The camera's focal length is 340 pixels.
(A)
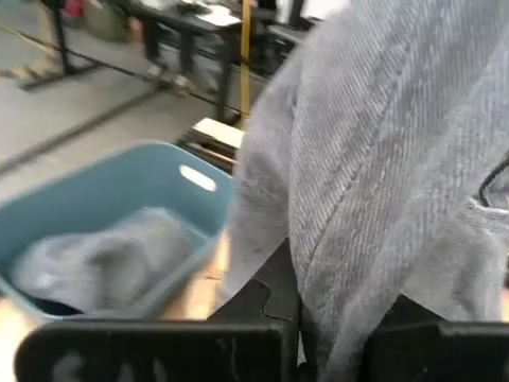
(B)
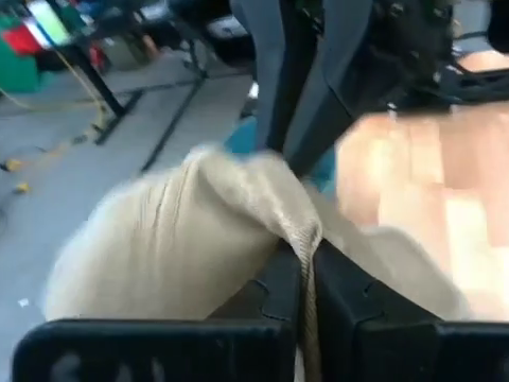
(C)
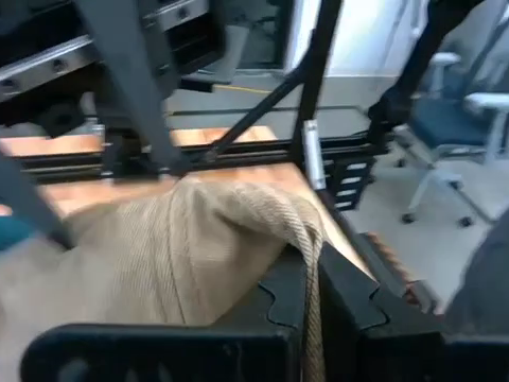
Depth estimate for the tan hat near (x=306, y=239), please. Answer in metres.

0.092 metres.

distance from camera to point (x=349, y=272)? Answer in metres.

0.078 metres.

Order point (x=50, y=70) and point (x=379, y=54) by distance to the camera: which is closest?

Point (x=50, y=70).

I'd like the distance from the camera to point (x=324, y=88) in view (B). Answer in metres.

0.130 metres.

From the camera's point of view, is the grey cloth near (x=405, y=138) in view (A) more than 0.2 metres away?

No.

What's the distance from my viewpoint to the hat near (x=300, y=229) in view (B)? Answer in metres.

0.093 metres.

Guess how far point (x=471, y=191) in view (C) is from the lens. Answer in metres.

2.314 metres.

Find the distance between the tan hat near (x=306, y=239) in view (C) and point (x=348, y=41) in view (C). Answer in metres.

3.696 metres.

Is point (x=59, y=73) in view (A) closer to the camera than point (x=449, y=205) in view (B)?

No.

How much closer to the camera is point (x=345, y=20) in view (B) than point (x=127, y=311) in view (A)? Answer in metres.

0.215 metres.

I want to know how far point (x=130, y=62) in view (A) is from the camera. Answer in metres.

3.313 metres.

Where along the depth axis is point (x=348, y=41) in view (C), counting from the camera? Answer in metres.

3.348 metres.

